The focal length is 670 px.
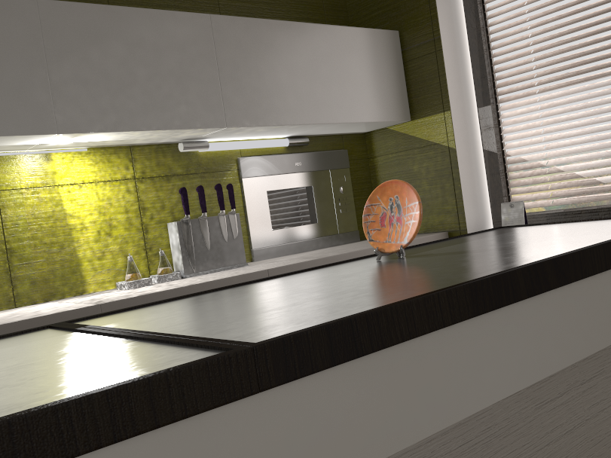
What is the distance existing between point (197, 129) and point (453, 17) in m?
1.41

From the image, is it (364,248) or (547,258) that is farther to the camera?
(364,248)

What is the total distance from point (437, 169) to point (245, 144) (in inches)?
35.8

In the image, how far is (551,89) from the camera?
2869mm

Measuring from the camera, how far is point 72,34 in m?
2.18

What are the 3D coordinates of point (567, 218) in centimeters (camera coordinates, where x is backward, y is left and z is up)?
(-285, -112, 5)

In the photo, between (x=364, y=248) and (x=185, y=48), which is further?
(x=364, y=248)

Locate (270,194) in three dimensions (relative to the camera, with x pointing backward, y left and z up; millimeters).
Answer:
(-3047, 158, 156)

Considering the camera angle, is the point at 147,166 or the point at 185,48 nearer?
the point at 185,48

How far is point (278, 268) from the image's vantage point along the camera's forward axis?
8.14 feet

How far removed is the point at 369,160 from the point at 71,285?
1671 millimetres

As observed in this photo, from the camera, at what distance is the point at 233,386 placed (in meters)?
0.73

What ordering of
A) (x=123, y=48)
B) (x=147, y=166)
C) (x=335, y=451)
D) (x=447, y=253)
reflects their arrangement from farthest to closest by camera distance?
1. (x=147, y=166)
2. (x=123, y=48)
3. (x=447, y=253)
4. (x=335, y=451)

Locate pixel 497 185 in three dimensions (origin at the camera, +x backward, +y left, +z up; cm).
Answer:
(-309, -89, 20)

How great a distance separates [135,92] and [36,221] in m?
0.59

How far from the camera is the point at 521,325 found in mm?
1100

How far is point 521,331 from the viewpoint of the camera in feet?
3.60

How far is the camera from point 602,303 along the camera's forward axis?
1273 millimetres

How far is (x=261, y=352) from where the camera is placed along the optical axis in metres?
0.76

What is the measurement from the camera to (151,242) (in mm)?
2665

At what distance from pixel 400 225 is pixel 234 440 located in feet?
3.19

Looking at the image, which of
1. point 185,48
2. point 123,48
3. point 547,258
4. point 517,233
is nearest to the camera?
point 547,258

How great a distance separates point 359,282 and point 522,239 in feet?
1.92
